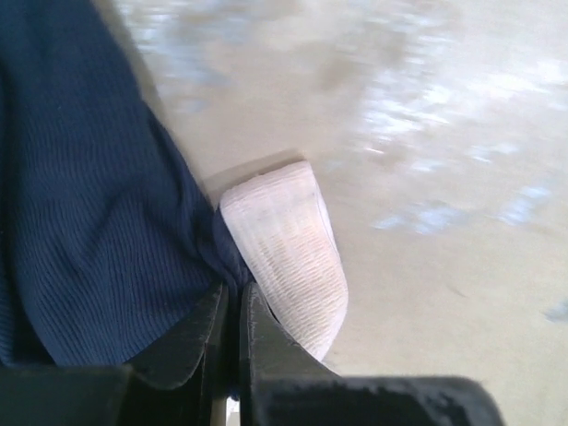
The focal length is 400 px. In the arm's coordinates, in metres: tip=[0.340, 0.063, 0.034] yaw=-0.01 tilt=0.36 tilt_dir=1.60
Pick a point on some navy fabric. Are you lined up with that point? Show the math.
Navy fabric: pixel (39, 217)
Spot straight below the gripper: (241, 255)
Offset right in the image ≈ -0.073 m
Offset up in the image ≈ 0.024 m
Image right, in the arm's axes = (cos(yaw), sin(yaw)) = (cos(-0.01), sin(-0.01)) = (1.000, -0.010)
Image up, in the arm's axes = (-sin(yaw), cos(yaw)) = (0.010, 1.000)
Move = offset right × image right + offset up × image up = -0.073 × (1.000, -0.010) + 0.024 × (0.010, 1.000) = (-0.073, 0.025) m
Goal = tip + move = (0.340, 0.063) + (-0.073, 0.025) = (0.267, 0.088) m
Length of the move = √((-0.073)² + 0.025²) = 0.077 m
Lined up (within 0.02 m)? 0.077 ≥ 0.02, so no
